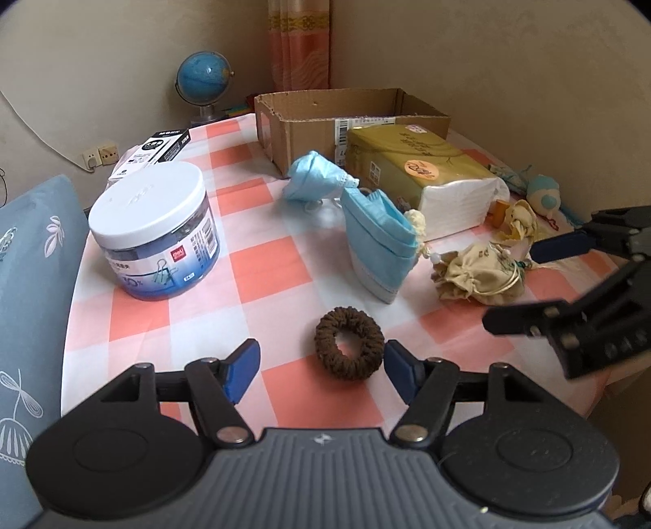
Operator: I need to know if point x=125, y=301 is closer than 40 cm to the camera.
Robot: Yes
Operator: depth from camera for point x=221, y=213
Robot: About 28.6 cm
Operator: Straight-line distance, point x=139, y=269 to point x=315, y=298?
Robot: About 12.9 cm
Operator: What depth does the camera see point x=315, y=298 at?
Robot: About 21.5 cm
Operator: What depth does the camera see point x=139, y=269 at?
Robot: About 18.6 cm
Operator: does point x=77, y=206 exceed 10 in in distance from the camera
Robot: Yes
